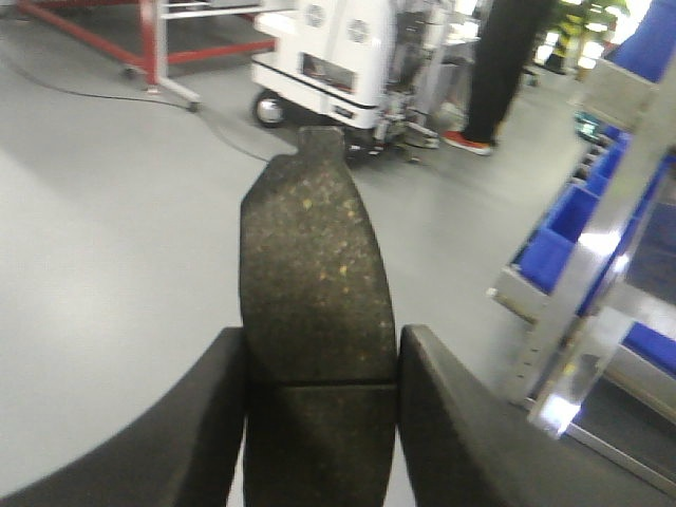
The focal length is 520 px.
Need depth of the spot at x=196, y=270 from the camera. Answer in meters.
1.69 metres from the camera.
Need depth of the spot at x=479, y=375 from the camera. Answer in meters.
1.55 metres from the camera.
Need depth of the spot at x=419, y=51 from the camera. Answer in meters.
2.48 metres from the camera.
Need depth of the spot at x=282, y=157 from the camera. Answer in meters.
0.14 metres from the camera.
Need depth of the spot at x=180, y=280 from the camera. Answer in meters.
1.64 metres from the camera.
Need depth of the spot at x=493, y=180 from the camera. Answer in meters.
2.63 metres from the camera.
